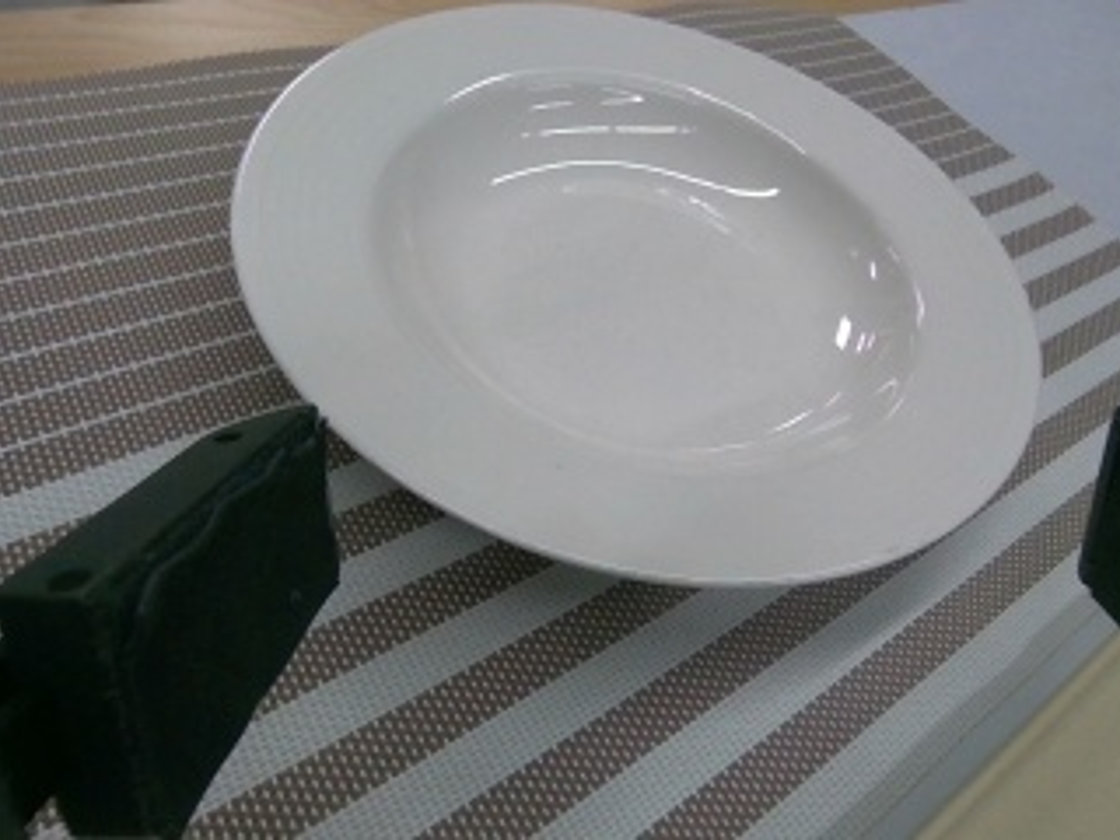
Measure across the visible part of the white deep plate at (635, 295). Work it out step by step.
Actual size ~ 20.1 cm
Opposite edges: (241, 166), (1028, 429)
Size in pixels = sqrt((1028 - 241)**2 + (429 - 166)**2) = 830 px
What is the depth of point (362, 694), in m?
0.15
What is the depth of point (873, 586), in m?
0.19
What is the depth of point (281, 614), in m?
0.08
